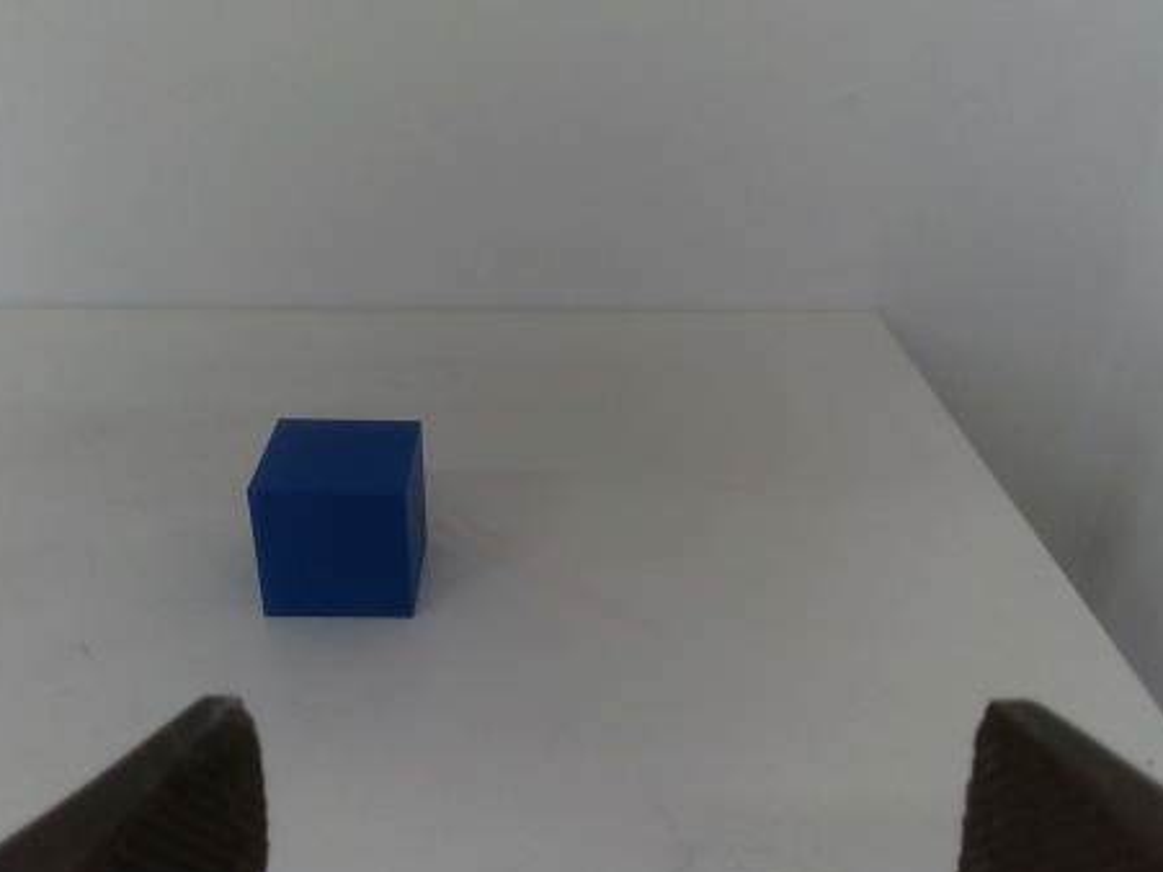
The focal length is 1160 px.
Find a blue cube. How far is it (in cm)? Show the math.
Pixel: (339, 506)
Edge pixels: (337, 421), (337, 615)
Size in the image = 615 − 421 = 194 px
Physical size ≈ 6.8 cm
Depth = focal length × physical size ÷ size in the image = 1160 × 6.8 ÷ 194 = 40.7 cm
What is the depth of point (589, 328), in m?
0.643
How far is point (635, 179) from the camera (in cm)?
63.2
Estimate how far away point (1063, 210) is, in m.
0.649
